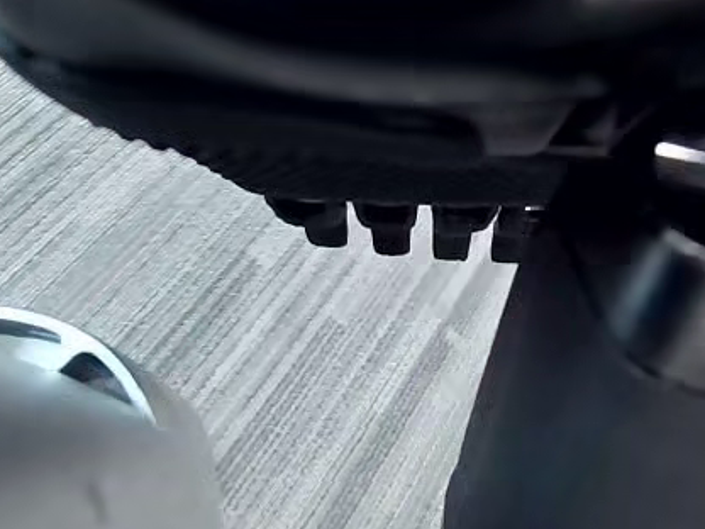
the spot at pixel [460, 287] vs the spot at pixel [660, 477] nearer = spot at pixel [660, 477]
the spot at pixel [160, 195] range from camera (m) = 0.59
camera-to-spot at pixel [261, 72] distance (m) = 0.05
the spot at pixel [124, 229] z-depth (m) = 0.57
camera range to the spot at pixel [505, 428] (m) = 0.06
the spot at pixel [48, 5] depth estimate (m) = 0.05
